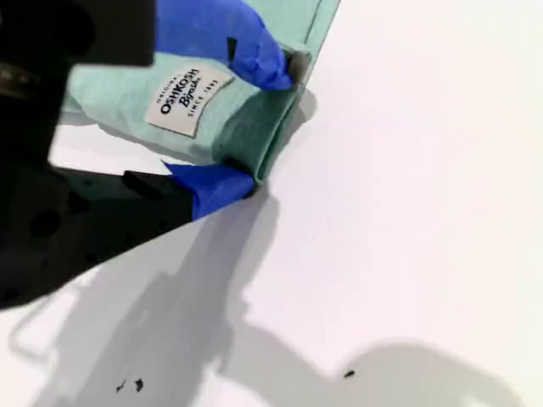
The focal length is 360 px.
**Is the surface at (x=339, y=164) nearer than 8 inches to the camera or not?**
yes

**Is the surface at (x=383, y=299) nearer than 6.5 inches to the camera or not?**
yes

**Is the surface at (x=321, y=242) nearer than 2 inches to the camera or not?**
no

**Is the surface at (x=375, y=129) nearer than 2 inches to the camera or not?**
no

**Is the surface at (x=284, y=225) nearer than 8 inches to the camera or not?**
yes

